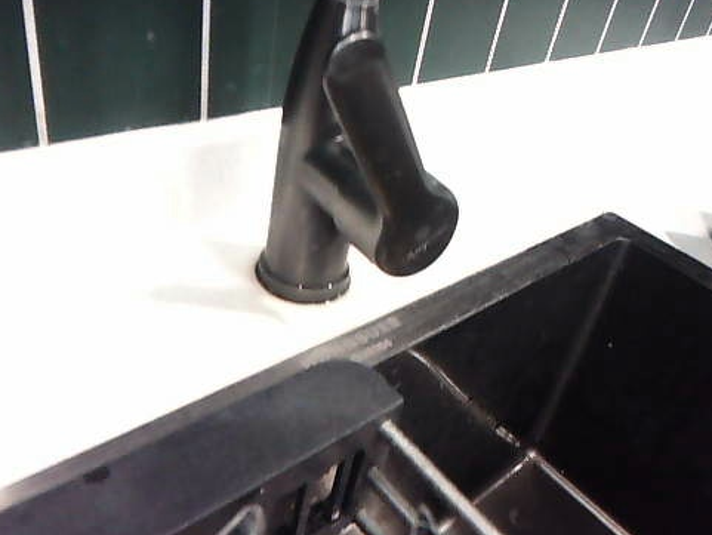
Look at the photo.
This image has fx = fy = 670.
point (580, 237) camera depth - 16.7 inches.
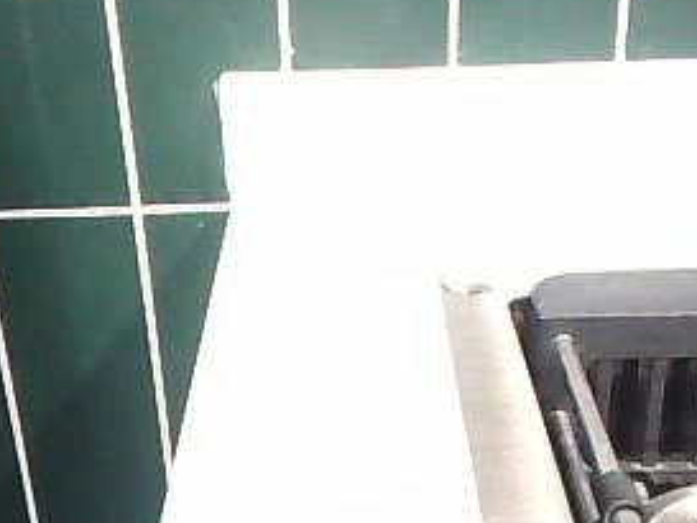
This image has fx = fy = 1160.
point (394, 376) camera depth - 15.1 inches.
